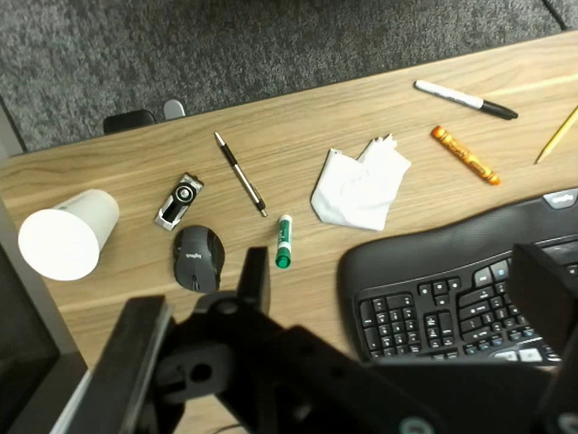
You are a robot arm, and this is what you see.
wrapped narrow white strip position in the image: not visible
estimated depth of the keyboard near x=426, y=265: 610 mm
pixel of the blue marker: can't see any blue marker
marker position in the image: x=283, y=240
